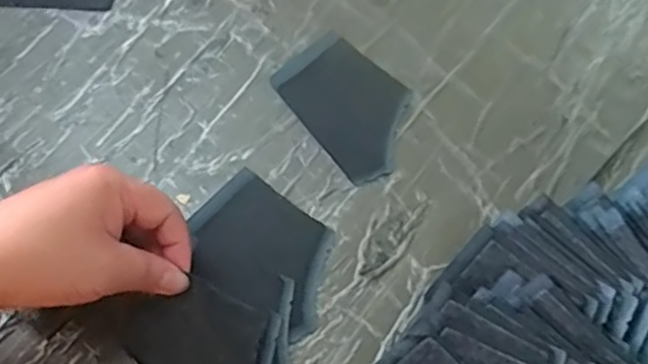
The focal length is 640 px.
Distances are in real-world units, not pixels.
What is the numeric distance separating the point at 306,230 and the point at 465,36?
18.8cm

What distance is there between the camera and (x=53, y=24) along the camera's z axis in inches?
18.19

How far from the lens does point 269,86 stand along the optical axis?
0.451 meters

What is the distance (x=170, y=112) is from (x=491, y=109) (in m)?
0.223

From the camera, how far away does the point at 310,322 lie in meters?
0.384

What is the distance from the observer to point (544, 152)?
44.0 cm

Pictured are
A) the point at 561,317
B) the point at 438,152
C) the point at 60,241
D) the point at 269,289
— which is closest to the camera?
the point at 60,241

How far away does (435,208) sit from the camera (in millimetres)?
420

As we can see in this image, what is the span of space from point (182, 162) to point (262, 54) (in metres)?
0.099

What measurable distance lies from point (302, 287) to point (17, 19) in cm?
28.4

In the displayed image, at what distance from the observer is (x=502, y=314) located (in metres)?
0.358

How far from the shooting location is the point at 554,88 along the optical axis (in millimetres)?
459

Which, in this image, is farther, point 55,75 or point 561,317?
point 55,75

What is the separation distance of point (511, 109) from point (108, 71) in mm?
283

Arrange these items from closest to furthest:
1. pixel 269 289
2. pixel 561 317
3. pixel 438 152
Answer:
pixel 561 317 < pixel 269 289 < pixel 438 152

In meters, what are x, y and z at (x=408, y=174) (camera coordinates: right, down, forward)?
(0.056, -0.005, 0.430)

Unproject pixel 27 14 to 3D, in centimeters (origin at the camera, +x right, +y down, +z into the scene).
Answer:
(-21.4, -12.0, 46.3)

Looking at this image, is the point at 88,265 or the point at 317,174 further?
the point at 317,174

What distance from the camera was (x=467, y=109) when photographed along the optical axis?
17.78 inches

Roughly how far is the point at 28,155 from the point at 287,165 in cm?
17.3

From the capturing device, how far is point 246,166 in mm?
427

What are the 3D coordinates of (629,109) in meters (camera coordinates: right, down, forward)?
(0.213, -0.049, 0.453)
